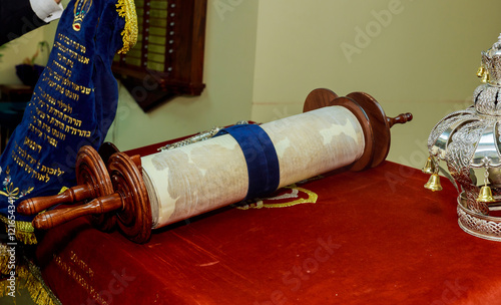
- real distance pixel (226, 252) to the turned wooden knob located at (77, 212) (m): 0.27
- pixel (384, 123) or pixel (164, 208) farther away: pixel (384, 123)
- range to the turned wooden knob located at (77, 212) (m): 1.38
